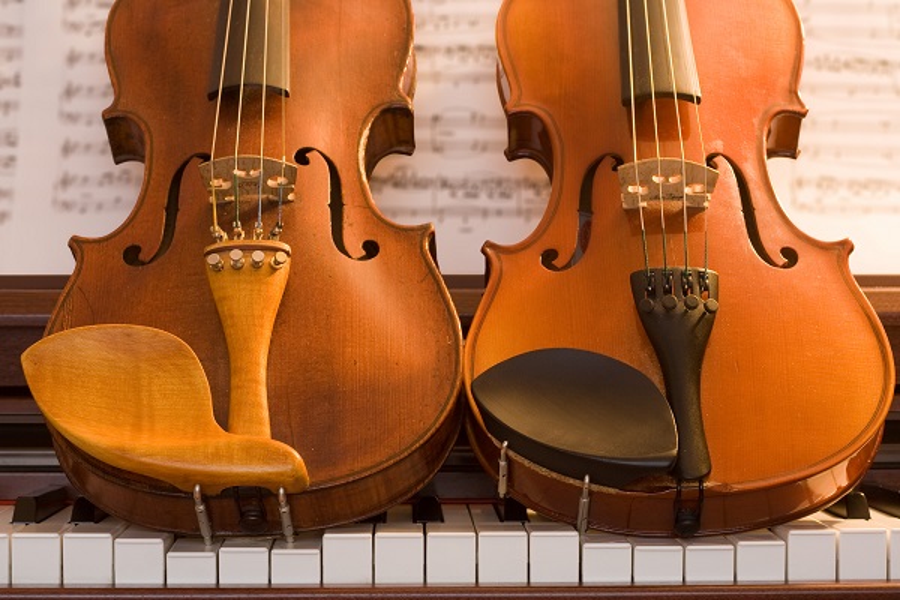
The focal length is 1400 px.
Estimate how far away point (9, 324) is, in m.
0.741
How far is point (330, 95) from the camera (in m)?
0.771
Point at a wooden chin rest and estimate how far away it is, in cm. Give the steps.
Location: (149, 410)
Endpoints: (29, 350), (305, 488)
Size in the image = √((305 - 29)² + (488 - 350)²) = 309 px
Physical size ≈ 13.9 cm
Distance from the camera = focal length · physical size / size in the image = 1400 · 13.9 / 309 = 63.0 cm
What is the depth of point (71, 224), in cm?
86.6
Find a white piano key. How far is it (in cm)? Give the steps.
Location: (450, 548)
Endpoints: (447, 584), (455, 504)
Size in the image = √((455 - 447)² + (584 - 504)²) = 80 px
Physical size ≈ 3.5 cm
Distance from the camera = focal length · physical size / size in the image = 1400 · 3.5 / 80 = 61.2 cm
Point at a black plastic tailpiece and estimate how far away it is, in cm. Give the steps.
Location: (681, 350)
Endpoints: (672, 269), (695, 480)
Size in the image = √((695 - 672)² + (480 - 269)²) = 212 px
Physical size ≈ 10.1 cm
Distance from the camera = focal length · physical size / size in the image = 1400 · 10.1 / 212 = 66.7 cm
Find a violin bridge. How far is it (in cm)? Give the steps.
Location: (666, 183)
Endpoints: (620, 182), (714, 183)
Size in the image = √((714 - 620)² + (183 - 182)²) = 94 px
Physical size ≈ 4.9 cm
Distance from the camera = focal length · physical size / size in the image = 1400 · 4.9 / 94 = 73.0 cm
